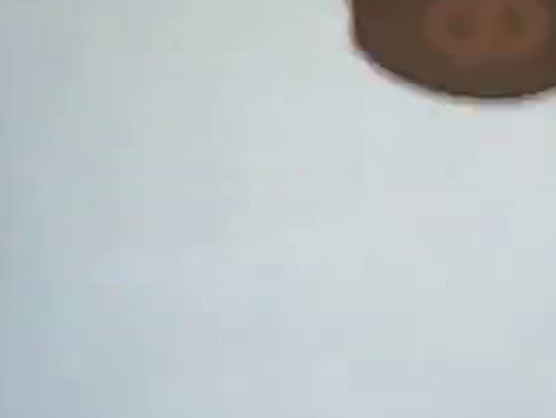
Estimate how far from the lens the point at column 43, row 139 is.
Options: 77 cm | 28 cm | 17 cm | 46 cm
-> 28 cm
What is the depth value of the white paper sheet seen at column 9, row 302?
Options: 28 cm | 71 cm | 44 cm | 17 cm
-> 28 cm
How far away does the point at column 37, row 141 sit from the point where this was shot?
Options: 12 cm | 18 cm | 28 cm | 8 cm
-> 28 cm
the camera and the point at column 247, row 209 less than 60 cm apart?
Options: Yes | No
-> Yes
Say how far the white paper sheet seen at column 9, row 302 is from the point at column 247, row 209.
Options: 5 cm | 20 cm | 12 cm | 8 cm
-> 8 cm
